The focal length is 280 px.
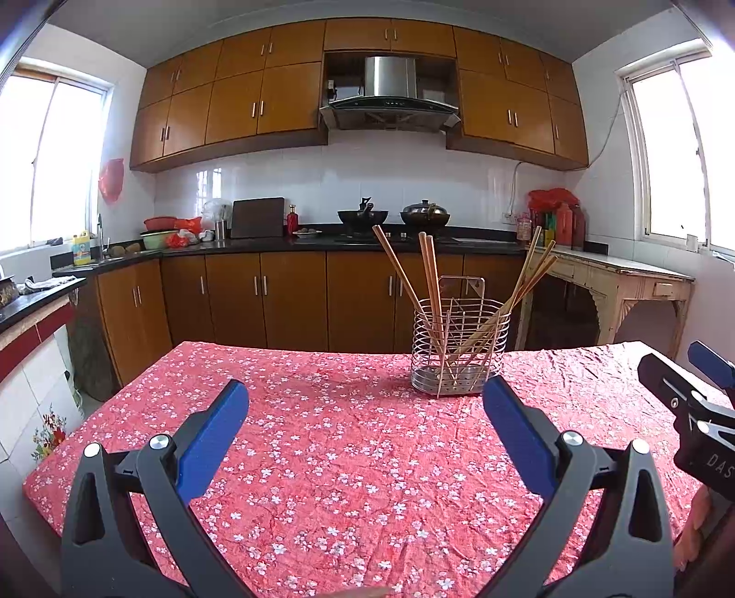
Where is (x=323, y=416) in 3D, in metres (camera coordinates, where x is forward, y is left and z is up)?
(0.352, 0.058, -0.156)

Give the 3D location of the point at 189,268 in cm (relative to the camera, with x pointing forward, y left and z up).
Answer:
(150.9, 110.4, 18.6)

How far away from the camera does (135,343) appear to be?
4.090 ft

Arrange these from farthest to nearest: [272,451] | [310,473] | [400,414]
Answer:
1. [400,414]
2. [272,451]
3. [310,473]

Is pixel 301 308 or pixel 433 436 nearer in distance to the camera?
pixel 433 436

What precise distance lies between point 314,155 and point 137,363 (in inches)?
73.16

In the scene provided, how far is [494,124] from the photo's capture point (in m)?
1.464

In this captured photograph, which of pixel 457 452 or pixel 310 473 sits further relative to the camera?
pixel 457 452

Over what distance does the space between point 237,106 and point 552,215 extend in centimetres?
238.4

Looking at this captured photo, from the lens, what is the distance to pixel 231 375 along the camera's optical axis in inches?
17.08

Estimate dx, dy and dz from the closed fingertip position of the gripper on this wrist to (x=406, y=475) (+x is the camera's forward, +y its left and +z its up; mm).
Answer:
(123, -42, -150)

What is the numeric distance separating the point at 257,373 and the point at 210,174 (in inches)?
84.56

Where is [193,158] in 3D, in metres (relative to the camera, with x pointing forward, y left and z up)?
(1.729, 1.363, 1.101)

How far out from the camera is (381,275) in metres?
1.523

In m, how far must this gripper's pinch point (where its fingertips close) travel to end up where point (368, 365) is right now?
0.372

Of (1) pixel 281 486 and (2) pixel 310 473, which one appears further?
(2) pixel 310 473

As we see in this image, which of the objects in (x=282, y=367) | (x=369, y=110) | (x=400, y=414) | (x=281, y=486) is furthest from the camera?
(x=369, y=110)

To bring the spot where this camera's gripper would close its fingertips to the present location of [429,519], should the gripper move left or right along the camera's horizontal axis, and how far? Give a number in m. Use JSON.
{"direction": "right", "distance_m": 0.058}

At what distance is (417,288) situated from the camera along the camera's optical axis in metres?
1.544

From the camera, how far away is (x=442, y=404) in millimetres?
379

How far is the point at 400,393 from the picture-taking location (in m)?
0.411

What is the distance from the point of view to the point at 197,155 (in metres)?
1.656

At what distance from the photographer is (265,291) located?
1.543 m

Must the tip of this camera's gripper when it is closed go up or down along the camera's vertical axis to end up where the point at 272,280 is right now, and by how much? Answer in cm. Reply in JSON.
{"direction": "up", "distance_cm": 13.8}

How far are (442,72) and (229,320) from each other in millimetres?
2288

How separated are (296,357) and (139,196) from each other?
237.1cm

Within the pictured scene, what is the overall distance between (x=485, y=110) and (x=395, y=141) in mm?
707
